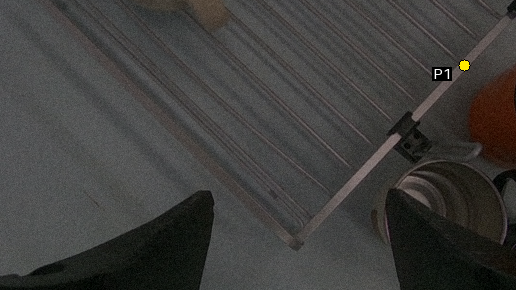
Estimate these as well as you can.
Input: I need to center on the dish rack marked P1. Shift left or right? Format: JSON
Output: {"result": "right"}
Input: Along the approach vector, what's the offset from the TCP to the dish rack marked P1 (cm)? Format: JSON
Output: {"result_cm": 13.3}
